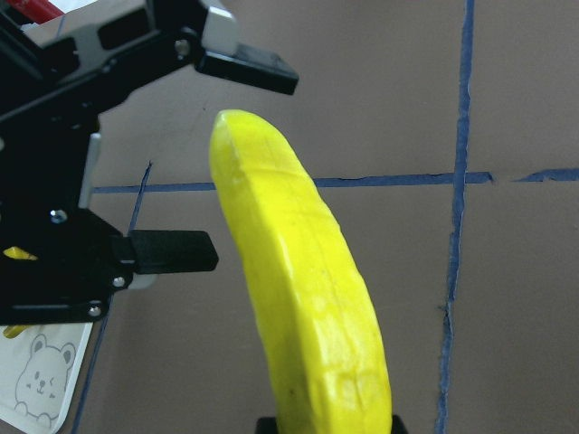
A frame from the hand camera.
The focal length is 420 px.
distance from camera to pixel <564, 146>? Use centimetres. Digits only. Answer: 32.2
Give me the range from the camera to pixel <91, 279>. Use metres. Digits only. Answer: 0.179
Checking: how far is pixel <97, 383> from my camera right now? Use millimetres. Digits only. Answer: 490
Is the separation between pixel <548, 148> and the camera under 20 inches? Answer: Yes.
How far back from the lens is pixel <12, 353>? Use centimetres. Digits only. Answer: 58.8
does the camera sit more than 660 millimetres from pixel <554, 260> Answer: No.
